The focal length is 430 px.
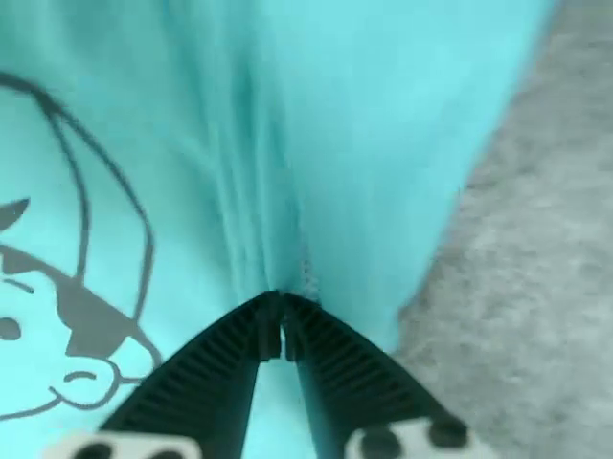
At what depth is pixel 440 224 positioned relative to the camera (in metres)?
0.13

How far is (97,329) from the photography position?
0.15 m

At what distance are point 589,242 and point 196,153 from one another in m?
0.12

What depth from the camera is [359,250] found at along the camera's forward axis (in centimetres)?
13.6

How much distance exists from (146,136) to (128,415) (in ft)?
0.26

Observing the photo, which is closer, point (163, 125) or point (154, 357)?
point (163, 125)

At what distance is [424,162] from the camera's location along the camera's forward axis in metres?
0.13

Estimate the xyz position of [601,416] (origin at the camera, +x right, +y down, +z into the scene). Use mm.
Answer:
(112, 71, 163)

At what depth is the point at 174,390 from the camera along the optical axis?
0.09m

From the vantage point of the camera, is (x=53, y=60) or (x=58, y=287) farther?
(x=58, y=287)

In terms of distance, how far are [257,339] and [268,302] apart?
13 mm

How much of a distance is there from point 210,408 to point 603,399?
0.15 metres

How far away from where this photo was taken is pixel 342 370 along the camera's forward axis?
0.10 metres

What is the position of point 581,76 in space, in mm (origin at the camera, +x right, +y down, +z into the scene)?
(75, -42, 117)

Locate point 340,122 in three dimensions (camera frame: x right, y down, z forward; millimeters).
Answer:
(10, -31, 124)

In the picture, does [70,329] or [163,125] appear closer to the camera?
[163,125]

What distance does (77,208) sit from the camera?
13.4 centimetres

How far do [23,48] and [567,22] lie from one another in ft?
0.47

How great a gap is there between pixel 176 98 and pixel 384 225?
7.1 centimetres

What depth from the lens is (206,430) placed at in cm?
8.1

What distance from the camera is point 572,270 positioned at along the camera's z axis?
0.456 ft

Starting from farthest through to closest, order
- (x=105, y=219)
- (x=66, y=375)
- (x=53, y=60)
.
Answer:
(x=66, y=375) → (x=105, y=219) → (x=53, y=60)

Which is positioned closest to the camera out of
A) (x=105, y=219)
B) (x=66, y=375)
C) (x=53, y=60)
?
(x=53, y=60)
